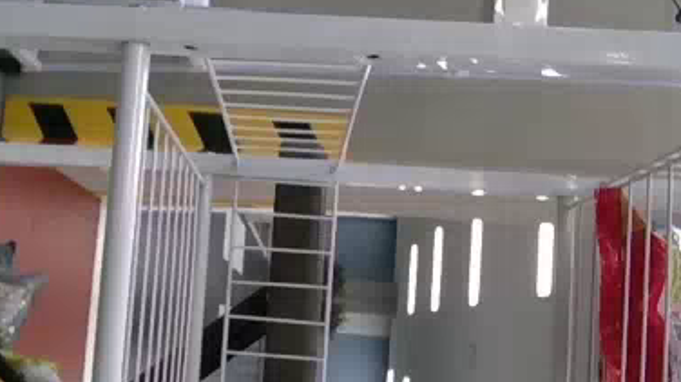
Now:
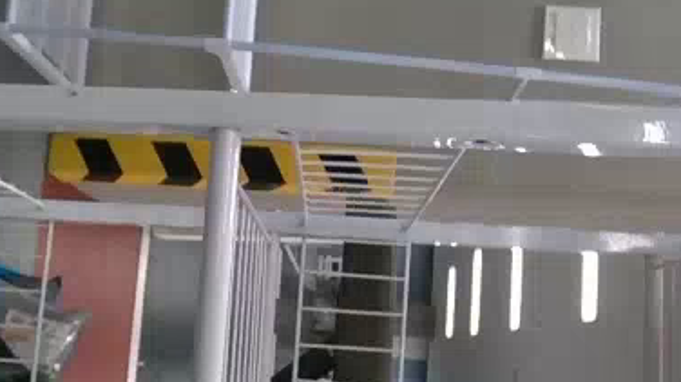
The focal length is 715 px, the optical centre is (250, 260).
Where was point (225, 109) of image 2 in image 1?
[137, 25]
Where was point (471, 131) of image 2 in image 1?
[364, 45]
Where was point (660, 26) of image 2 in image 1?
out of view
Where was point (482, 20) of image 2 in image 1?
out of view
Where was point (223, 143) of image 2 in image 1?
[133, 57]
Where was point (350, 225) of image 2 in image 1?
[281, 166]
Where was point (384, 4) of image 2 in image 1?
out of view
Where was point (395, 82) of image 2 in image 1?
hidden
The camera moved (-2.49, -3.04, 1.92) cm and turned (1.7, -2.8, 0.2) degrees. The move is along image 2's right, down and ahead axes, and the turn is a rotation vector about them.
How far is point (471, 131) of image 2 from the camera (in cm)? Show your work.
Same point in image 1: (364, 45)
Lens distortion: small
With the camera's turn undone = (364, 45) rotated by (-1.7, 2.8, -0.2) degrees = (398, 66)
Disparity in x = 398 - 471 = -73 px
Pixels from centre = 398 - 250 = 148 px
Depth = (focal length × move right - pixels from centre × move ahead) / disparity = (715 × (-2.49) - 148 × 1.92) / (-73) = (-1780.35 - 284.16) / (-73) = -2064.51 / (-73) = 28.3 cm
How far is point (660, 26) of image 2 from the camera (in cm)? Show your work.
Same point in image 1: out of view, so can't triangulate
Depth ≈ 152.0 cm
